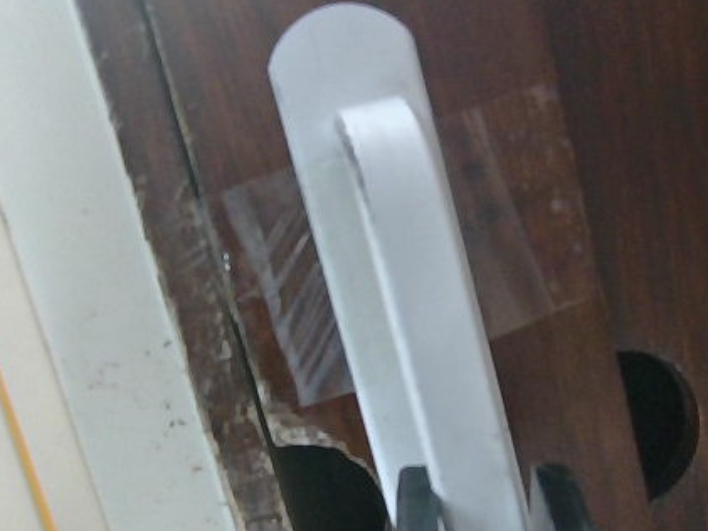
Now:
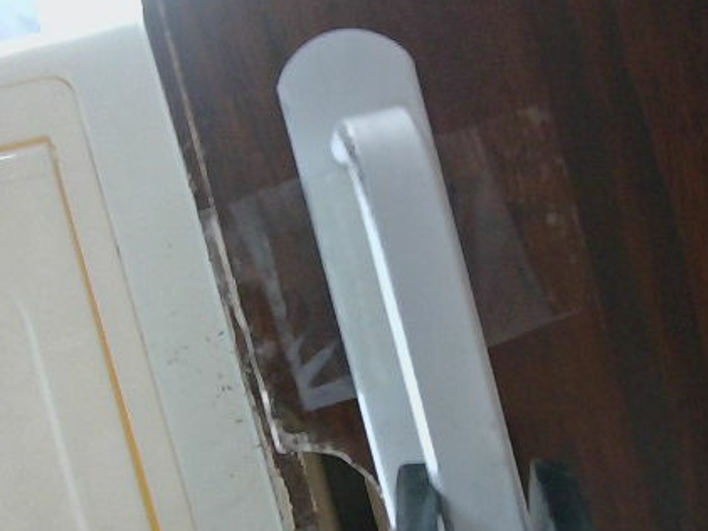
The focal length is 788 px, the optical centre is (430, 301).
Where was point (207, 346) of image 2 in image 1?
[146, 364]
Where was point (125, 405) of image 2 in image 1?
[27, 448]
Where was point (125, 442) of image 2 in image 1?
[30, 500]
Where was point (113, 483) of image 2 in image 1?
out of view
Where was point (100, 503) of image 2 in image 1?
out of view
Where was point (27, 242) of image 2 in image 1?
out of view
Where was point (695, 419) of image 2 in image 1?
out of view
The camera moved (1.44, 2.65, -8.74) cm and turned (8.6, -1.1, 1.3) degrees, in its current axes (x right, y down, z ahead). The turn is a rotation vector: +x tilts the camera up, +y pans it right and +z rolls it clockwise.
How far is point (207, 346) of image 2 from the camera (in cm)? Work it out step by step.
In image 1: (146, 364)
Lens distortion: small
Corrected for the turn = (146, 364) rotated by (-8.6, 1.1, -1.3) degrees = (159, 491)
Parallax in y = 491 - 346 = 145 px
Pixels from centre = 491 - 301 = 190 px
Depth = (focal length * move down - pixels from centre * move ahead) / parallax = (788 * 2.65 - 190 * (-8.74)) / 145 = (2088.2 - (-1660.6)) / 145 = 3748.8 / 145 = 25.9 cm
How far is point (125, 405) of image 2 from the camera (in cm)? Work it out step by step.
In image 1: (27, 448)
Lens distortion: small
Corrected for the turn = (27, 448) rotated by (-8.6, 1.1, -1.3) degrees = (35, 582)
Parallax in y = 582 - 405 = 177 px
Pixels from centre = 582 - 301 = 281 px
Depth = (focal length * move down - pixels from centre * move ahead) / parallax = (788 * 2.65 - 281 * (-8.74)) / 177 = (2088.2 - (-2455.94)) / 177 = 4544.14 / 177 = 25.7 cm
